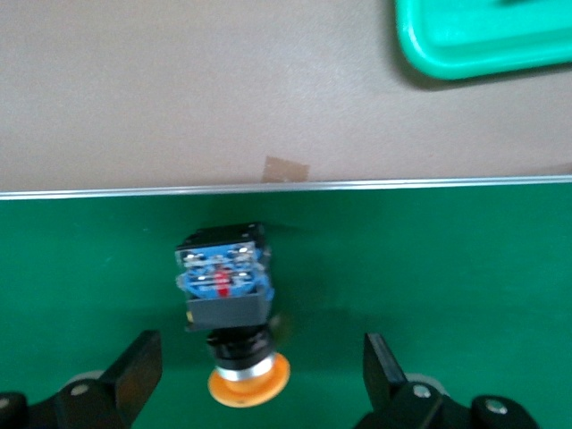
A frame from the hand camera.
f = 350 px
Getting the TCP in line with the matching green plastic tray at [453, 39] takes 11cm right and 16cm up.
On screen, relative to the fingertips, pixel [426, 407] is lower.
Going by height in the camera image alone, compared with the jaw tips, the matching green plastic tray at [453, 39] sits higher.
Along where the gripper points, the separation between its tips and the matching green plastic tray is 6cm.
